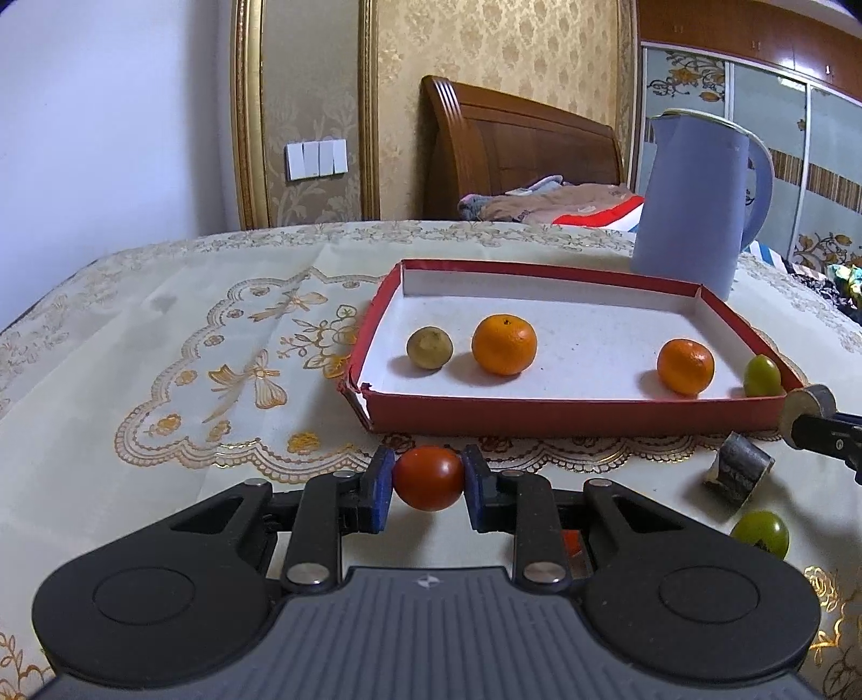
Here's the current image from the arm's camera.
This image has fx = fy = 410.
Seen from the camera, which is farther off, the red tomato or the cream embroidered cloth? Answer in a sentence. The cream embroidered cloth sits farther back.
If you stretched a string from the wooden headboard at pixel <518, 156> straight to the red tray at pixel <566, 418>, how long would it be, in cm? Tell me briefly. roughly 144 cm
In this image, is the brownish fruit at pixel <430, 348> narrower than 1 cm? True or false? False
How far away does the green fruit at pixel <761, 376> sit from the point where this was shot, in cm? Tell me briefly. Estimated at 22 cm.
